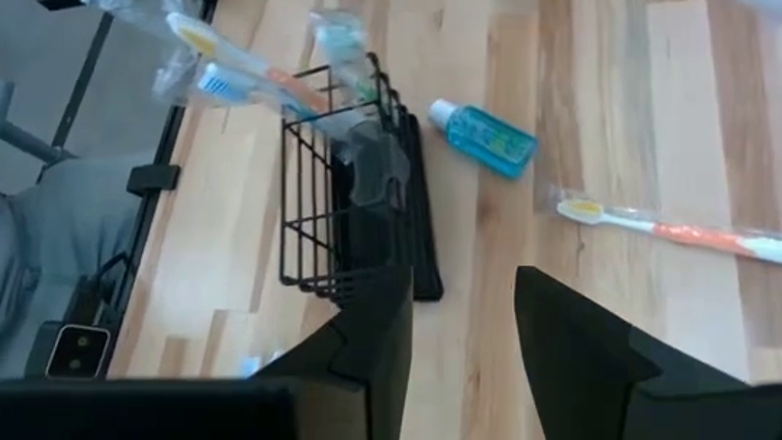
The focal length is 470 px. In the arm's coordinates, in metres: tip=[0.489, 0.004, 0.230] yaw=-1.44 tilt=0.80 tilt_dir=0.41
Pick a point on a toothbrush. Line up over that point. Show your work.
Toothbrush: at (772, 250)
Spot straight below the gripper: (530, 362)
Gap right in the image ~ 0.156 m
Gap up in the image ~ 0.062 m
Image right, in the arm's axes = (cos(yaw), sin(yaw)) = (cos(-1.44), sin(-1.44)) = (0.130, -0.991)
Image up, in the arm's axes = (-sin(yaw), cos(yaw)) = (0.991, 0.130)
Move = gap right * image right + gap up * image up = 0.156 * (0.130, -0.991) + 0.062 * (0.991, 0.130) = (0.082, -0.147) m
New position = tip + move = (0.489, 0.004) + (0.082, -0.147) = (0.571, -0.143) m
Length of the move = sqrt(0.082**2 + (-0.147)**2) = 0.168 m
Lined up to begin with (within 0.02 m)? 0.168 >= 0.02, so no
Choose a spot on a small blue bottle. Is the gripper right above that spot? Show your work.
Small blue bottle: at (482, 135)
Spot straight below the gripper: (530, 362)
Gap right in the image ~ -0.021 m
Gap up in the image ~ 0.167 m
Image right, in the arm's axes = (cos(yaw), sin(yaw)) = (cos(-1.44), sin(-1.44)) = (0.130, -0.991)
Image up, in the arm's axes = (-sin(yaw), cos(yaw)) = (0.991, 0.130)
Move = gap right * image right + gap up * image up = -0.021 * (0.130, -0.991) + 0.167 * (0.991, 0.130) = (0.163, 0.043) m
New position = tip + move = (0.489, 0.004) + (0.163, 0.043) = (0.652, 0.047) m
Length of the move = sqrt(0.163**2 + 0.043**2) = 0.169 m
Lined up (within 0.02 m)? 0.169 >= 0.02, so no
